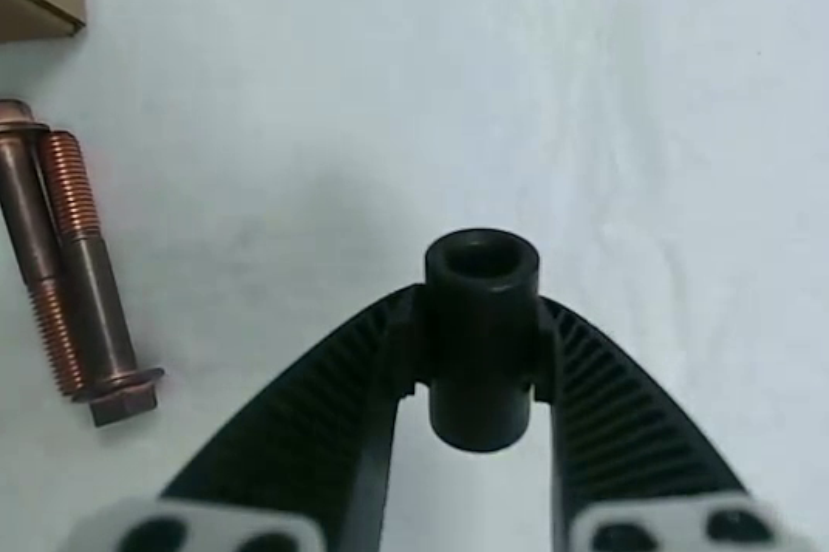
Let me know the length of the black sleeve. Use meters. Round it. -> 0.04
Confirm or deny: the black sleeve is wider than 0.05m. True or false? -> False
